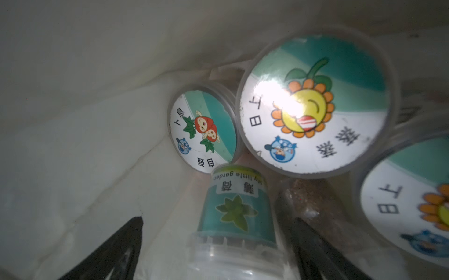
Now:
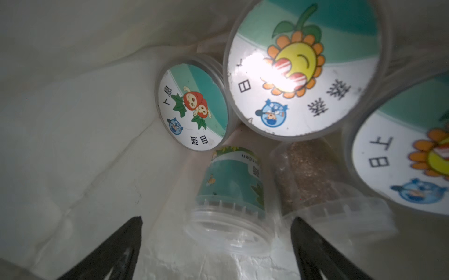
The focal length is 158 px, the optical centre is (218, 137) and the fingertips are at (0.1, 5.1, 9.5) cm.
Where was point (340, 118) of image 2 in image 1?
[348, 163]
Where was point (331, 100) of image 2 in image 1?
[339, 144]
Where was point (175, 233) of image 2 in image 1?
[173, 255]
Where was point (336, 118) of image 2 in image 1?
[344, 162]
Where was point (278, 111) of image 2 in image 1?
[287, 148]
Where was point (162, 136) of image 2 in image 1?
[170, 154]
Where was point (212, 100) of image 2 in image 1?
[222, 127]
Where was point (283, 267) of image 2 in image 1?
out of view
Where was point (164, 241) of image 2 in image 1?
[161, 263]
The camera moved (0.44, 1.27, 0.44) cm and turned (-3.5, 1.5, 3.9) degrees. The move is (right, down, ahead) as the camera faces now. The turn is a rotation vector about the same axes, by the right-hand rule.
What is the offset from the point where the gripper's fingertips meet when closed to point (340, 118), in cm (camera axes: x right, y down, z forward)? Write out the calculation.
Same point in image 1: (348, 163)
Lens distortion: small, but non-square pixels can throw off triangulation
Estimated depth ≈ 8.7 cm
Right of the camera = (x − centre x) × depth ÷ focal length = (340 − 218) × 8.7 ÷ 158 = 6.7 cm
Down from the camera = (y − centre y) × depth ÷ focal length = (118 − 137) × 8.7 ÷ 158 = -1.0 cm
From the fingertips = (right, down, depth) − fingertips = (6.7, -1.0, 8.7) − (0.1, 5.1, 9.5) = (6.6, -6.1, -0.8) cm
Would the fingertips close on that exact spot? no
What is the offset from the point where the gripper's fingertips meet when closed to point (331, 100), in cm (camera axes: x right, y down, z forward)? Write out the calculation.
Same point in image 1: (339, 144)
Lens distortion: small
With the camera's turn undone = (339, 144) rotated by (3.5, -1.5, -3.9) degrees = (333, 126)
Parallax in y = 126 − 100 = 26 px
Pixels from centre = 126 − 137 = -11 px
Depth = (focal length × move down − pixels from centre × move ahead) ÷ parallax = (158 × 1.27 − (-11) × 0.44) ÷ 26 = (200.66 − (-4.84)) ÷ 26 = 205.5 ÷ 26 = 7.9 cm
Right of the camera = (x − centre x) × depth ÷ focal length = (331 − 218) × 7.9 ÷ 158 = 5.7 cm
Down from the camera = (y − centre y) × depth ÷ focal length = (100 − 137) × 7.9 ÷ 158 = -1.9 cm
From the fingertips = (right, down, depth) − fingertips = (5.7, -1.9, 7.9) − (0.1, 5.1, 9.5) = (5.6, -7.0, -1.6) cm
Would the fingertips close on that exact spot? no
